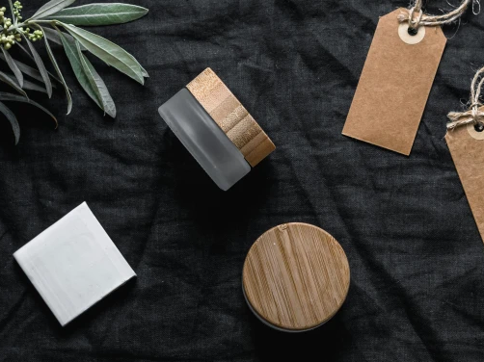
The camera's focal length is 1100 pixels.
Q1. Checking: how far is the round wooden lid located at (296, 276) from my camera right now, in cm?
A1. Roughly 60 cm.

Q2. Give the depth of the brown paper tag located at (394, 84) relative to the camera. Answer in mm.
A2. Roughly 625 mm.

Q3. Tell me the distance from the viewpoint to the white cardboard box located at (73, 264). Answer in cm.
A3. Roughly 61 cm.

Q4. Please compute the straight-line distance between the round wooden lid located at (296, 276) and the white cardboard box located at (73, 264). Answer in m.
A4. Roughly 0.12 m.

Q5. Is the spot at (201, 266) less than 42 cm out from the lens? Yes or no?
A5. No.

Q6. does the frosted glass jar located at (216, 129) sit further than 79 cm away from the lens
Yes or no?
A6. No.

